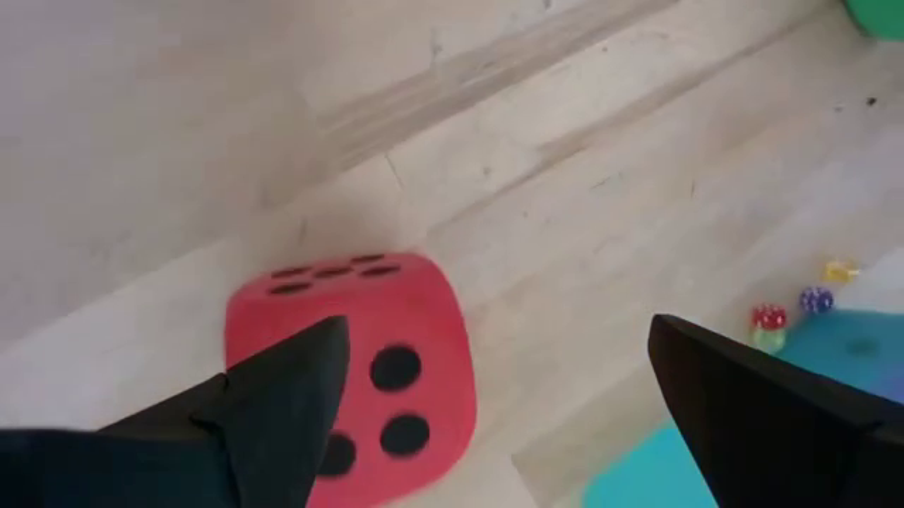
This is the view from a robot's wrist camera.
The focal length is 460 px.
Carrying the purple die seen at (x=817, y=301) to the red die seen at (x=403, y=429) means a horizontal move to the left in the frame.
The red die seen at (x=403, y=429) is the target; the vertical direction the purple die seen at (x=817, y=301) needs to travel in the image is down.
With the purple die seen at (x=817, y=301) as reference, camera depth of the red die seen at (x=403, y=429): closer.
